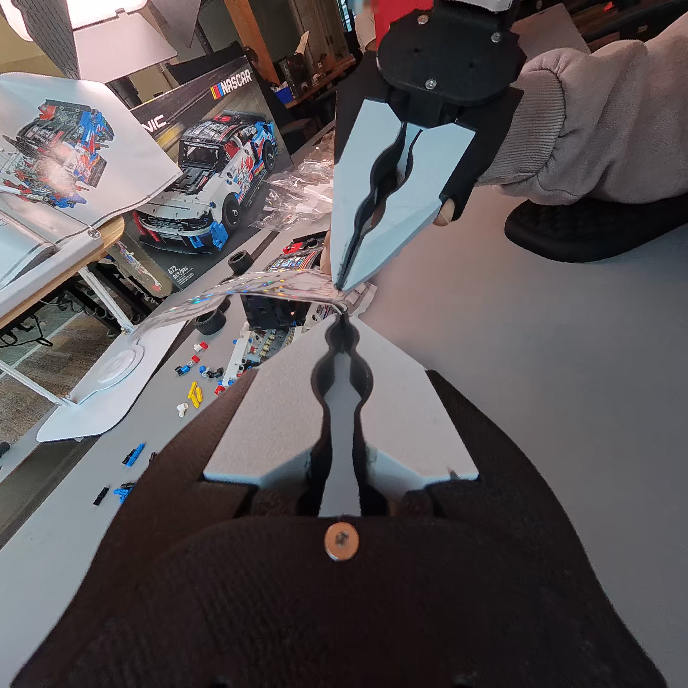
I want to know how far the half-built car at column 272, row 315 is from the camera. A rough figure will do. Tell me briefly.
29 centimetres.
Tell me how far into the scene the spot at pixel column 128, row 64 sits, measured from the camera. A rough figure will do. Tell me briefly.
About 47 centimetres.
Which is the closer of the two, the spot at pixel column 7, row 392 or the spot at pixel column 174, row 19? Answer in a sentence.
That would be the spot at pixel column 174, row 19.
Can you tell how much farther the camera is from the spot at pixel column 296, row 39 than from the spot at pixel column 283, row 673? A rough figure will do. Tell me briefly.
by 483 centimetres
From this vantage point, how far off is the spot at pixel column 611, row 86? A rough figure will do. Tell me briefly.
Close to 21 centimetres.
please estimate depth for the spot at pixel column 256, row 326
A rough figure will do. Tell me briefly.
30 centimetres.
Can you measure the half-built car at column 272, row 315 to the spot at pixel column 174, row 19? A rough figure will do. Tell me briefly.
Approximately 59 centimetres.
So how far is the spot at pixel column 283, row 673 from the spot at pixel column 296, row 39? A rough figure will do. Tell me briefly.
Around 713 centimetres.
